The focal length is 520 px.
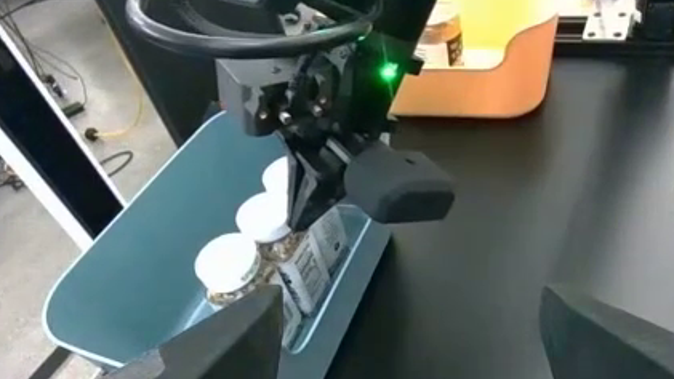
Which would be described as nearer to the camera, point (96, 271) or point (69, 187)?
point (96, 271)

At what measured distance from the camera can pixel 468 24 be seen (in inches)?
27.13

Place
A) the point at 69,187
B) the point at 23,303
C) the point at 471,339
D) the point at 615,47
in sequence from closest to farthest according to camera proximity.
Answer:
the point at 471,339
the point at 615,47
the point at 69,187
the point at 23,303

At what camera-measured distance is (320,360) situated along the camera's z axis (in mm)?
379

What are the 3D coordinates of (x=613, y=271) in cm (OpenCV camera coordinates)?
(22.9, 6.7, 41.1)

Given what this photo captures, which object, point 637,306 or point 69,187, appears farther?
point 69,187

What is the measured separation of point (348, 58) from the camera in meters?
0.30

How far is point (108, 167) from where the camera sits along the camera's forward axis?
2520 millimetres

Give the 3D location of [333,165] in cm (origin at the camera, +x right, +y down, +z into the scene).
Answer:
(-0.2, -1.5, 33.3)

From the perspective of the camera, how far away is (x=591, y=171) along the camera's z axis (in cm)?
50.0

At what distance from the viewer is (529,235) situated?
46.1 cm

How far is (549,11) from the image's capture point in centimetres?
52.1

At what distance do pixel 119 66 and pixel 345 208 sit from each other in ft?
10.85

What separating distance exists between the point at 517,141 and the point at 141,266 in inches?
15.73

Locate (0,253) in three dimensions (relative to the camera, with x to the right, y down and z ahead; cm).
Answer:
(-140.7, 27.0, 222.6)

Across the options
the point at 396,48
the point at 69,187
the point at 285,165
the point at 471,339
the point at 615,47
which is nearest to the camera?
the point at 396,48

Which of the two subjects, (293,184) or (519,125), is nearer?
(293,184)

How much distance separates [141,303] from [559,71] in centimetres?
54.2

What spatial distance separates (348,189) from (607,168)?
32.6 centimetres

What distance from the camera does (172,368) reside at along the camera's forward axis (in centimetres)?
6.8

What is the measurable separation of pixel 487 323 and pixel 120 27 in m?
1.57

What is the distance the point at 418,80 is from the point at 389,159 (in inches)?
12.26

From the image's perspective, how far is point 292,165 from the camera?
369 mm
